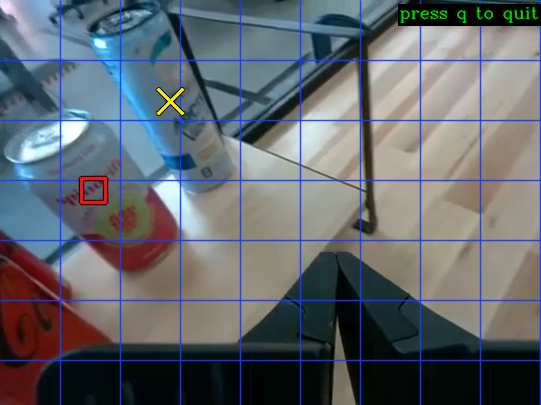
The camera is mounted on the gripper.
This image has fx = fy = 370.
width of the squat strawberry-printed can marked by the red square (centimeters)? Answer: 6.2 centimeters
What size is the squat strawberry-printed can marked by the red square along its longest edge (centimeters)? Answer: 13.2 centimeters
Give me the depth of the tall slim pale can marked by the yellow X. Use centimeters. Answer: 28.0 centimeters
